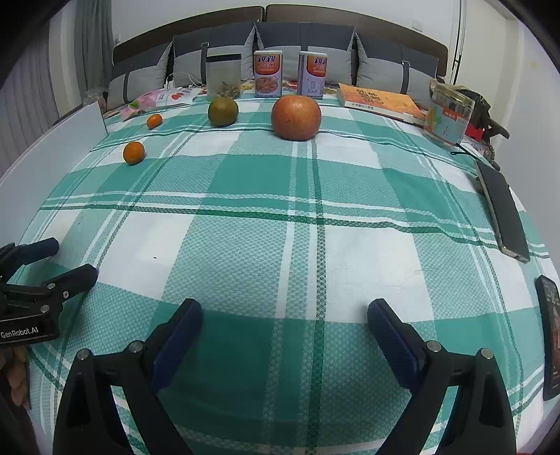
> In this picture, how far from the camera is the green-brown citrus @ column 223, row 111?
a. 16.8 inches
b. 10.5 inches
b
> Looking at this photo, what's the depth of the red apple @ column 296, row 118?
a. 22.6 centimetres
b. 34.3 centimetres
a
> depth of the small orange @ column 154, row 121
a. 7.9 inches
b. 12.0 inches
b
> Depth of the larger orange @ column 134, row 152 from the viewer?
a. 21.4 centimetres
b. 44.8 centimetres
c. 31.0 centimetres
a
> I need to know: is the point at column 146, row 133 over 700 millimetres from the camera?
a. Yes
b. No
b
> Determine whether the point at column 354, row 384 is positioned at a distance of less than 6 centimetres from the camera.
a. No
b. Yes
a
